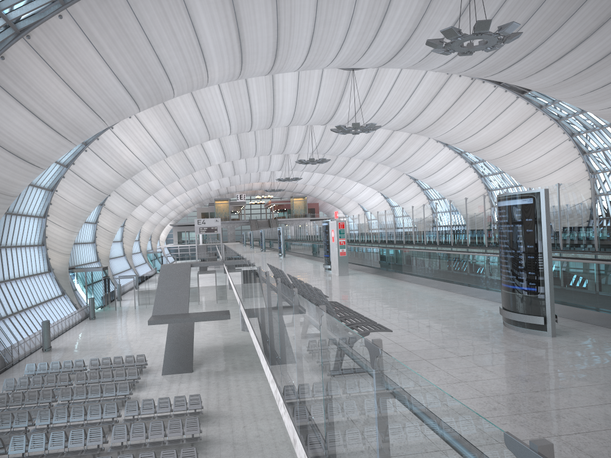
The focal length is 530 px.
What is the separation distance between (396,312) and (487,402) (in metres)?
4.86

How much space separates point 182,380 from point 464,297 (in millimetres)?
16873

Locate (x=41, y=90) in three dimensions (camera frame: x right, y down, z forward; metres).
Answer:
(-12.11, -6.34, 24.27)

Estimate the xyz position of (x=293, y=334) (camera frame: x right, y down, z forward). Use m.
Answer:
(-0.09, 0.78, 3.90)

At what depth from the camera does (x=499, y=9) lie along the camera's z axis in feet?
90.9

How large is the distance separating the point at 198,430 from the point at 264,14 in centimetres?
1914

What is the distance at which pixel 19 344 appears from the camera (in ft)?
99.0

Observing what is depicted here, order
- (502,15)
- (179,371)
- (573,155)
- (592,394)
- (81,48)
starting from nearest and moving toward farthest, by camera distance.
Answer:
(592,394) < (81,48) < (179,371) < (502,15) < (573,155)

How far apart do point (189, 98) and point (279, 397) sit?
128 feet

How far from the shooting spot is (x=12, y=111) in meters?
24.2

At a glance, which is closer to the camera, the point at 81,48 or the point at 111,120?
the point at 81,48

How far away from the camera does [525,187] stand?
55.7 metres

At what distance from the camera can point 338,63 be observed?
33048 mm

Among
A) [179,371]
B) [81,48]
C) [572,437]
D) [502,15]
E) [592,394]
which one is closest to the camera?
[572,437]

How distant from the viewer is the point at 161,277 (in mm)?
28708

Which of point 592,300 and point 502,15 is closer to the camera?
point 592,300

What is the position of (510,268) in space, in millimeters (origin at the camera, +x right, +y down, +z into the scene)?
(2798, 542, 7224)

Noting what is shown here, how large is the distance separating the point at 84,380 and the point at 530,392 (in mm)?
22056

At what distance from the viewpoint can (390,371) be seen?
5.66 feet

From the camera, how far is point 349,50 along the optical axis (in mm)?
30737

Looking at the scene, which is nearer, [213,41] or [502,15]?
[213,41]

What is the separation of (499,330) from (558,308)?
4.78 feet

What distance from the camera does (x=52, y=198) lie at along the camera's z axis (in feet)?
137
